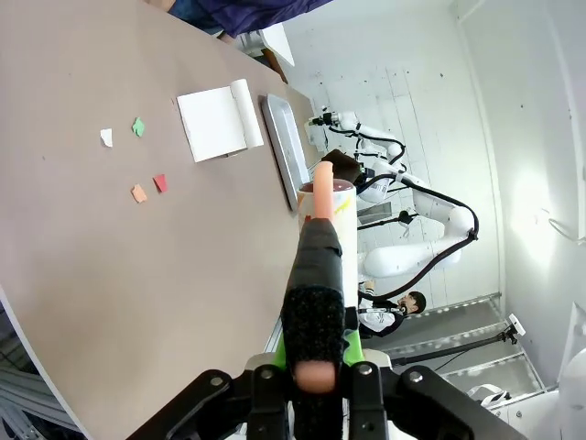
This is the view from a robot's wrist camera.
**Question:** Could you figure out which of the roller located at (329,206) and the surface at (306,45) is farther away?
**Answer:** the surface at (306,45)

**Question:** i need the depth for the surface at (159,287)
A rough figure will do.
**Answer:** 0.34 m

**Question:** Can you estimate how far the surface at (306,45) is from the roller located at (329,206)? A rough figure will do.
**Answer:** 4.15 m

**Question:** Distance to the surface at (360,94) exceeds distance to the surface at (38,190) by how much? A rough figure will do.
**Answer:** 3.51 m

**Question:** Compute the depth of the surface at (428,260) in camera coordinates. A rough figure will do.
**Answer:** 1.08 m

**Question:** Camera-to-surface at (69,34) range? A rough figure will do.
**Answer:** 0.24 m

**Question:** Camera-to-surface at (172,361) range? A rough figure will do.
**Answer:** 0.32 m

